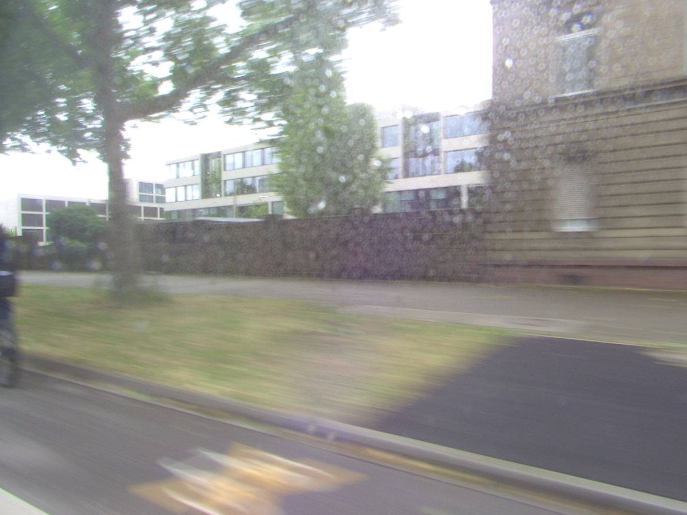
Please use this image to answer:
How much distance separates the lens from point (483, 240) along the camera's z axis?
15.2 m

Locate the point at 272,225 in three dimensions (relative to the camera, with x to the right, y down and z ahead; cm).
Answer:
(-297, -130, 2080)

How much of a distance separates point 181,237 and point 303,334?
20.8 m

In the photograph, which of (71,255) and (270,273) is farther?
(71,255)

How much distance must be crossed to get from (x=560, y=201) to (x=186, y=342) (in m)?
11.4

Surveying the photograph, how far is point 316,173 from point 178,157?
55828 millimetres

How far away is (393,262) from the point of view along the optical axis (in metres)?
17.3

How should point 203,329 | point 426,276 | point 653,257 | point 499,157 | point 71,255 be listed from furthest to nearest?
point 71,255 > point 426,276 > point 499,157 > point 653,257 > point 203,329

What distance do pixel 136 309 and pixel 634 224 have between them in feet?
41.6

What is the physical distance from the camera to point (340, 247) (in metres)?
18.7

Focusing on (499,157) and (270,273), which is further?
(270,273)

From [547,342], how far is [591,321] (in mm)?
1963

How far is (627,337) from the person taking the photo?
705cm

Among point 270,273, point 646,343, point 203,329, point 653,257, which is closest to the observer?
point 646,343

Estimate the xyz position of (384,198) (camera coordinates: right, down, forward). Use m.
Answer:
(3.28, -4.46, 37.66)

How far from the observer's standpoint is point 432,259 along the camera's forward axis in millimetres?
16316

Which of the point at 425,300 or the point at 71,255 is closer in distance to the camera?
the point at 425,300

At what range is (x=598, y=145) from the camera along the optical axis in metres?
13.0

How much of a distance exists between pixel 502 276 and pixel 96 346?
11.3 metres

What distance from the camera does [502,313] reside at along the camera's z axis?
30.8 ft

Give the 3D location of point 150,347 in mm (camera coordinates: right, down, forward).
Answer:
(-2725, 1236, 7105)

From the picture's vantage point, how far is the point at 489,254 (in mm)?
15068

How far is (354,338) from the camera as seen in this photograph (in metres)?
7.37
